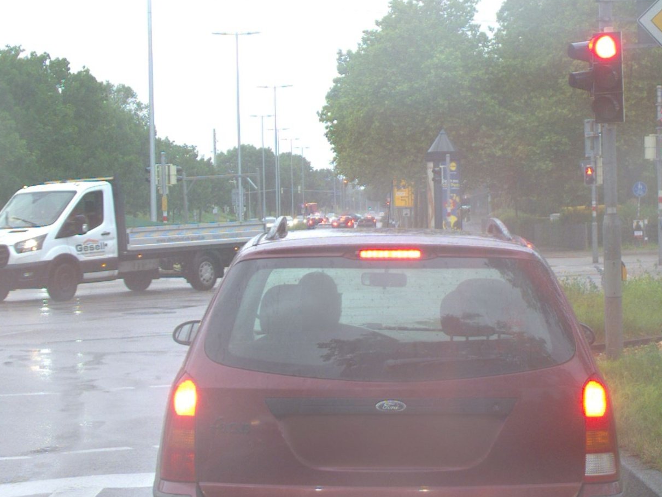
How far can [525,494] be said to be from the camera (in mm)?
6068

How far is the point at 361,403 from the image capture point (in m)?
6.11

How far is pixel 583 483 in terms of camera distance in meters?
6.08

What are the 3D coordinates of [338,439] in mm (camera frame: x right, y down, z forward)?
(24, 617, 6080)

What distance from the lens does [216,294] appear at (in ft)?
20.3

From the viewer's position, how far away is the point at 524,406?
19.9ft

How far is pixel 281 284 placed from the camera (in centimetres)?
617

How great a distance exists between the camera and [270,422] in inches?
241

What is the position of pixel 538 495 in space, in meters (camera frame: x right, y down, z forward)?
(0.67, 0.79, 6.06)

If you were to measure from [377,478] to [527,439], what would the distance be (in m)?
0.50

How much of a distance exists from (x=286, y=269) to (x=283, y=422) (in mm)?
547

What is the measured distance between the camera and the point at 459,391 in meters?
6.11

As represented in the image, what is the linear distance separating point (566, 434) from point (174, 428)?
1279mm

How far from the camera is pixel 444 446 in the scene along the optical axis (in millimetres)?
6087

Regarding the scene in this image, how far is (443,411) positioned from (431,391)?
3.2 inches

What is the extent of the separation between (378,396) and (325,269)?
48 centimetres

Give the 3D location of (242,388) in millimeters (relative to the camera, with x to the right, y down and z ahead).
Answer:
(-288, 455, 6137)

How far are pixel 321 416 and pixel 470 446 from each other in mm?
502
